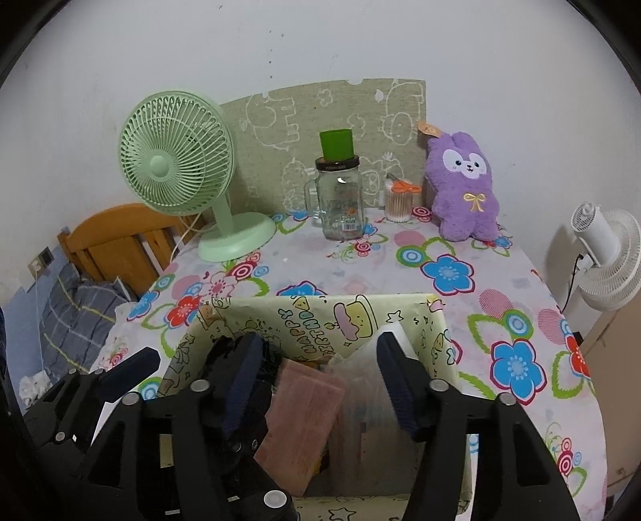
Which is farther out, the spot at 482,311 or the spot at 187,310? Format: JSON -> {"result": "spot at 187,310"}
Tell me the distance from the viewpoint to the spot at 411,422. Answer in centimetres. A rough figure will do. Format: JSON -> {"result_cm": 6}
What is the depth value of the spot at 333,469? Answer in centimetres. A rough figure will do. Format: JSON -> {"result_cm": 13}
